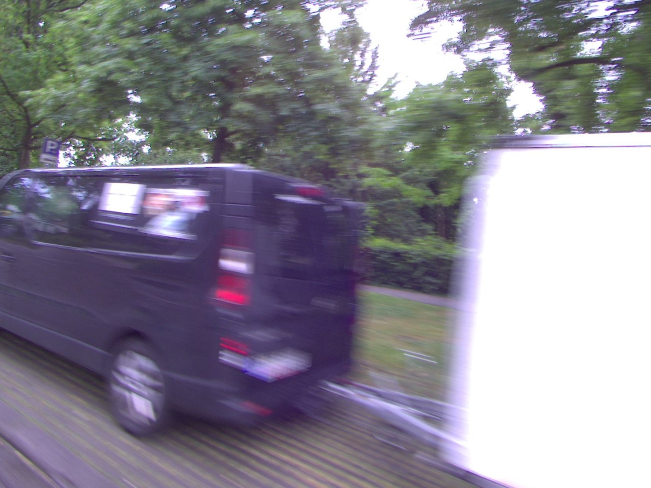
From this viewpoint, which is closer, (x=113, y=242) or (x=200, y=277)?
(x=200, y=277)

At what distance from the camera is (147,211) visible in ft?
9.77

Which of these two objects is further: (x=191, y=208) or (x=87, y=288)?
(x=87, y=288)

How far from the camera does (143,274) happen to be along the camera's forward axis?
2.83 metres

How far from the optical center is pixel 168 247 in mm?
2781

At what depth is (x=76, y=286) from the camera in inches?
137

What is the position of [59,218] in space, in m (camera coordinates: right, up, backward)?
(-2.37, 0.22, -3.70)

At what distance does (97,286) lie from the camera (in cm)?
323

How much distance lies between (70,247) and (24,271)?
0.78 meters

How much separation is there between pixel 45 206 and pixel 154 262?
1.97m

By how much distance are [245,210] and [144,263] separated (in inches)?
34.5

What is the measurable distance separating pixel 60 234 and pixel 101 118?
6.25 m

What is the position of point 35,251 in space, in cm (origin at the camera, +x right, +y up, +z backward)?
(-267, -7, -383)

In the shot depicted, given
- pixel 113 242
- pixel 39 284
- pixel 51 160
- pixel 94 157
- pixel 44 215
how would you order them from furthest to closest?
pixel 94 157 → pixel 51 160 → pixel 44 215 → pixel 39 284 → pixel 113 242

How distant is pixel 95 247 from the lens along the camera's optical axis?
10.7ft

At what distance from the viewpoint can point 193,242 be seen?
2.67 m

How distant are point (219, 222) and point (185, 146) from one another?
36.6 ft

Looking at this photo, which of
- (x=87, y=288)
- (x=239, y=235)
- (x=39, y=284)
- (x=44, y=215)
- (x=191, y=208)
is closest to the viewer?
(x=239, y=235)

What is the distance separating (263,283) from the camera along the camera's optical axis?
2.64 m

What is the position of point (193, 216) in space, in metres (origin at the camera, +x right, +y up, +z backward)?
(-0.87, 0.17, -2.72)

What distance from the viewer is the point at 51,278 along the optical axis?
361 centimetres

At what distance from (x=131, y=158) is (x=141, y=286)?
120ft

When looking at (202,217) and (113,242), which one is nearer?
(202,217)
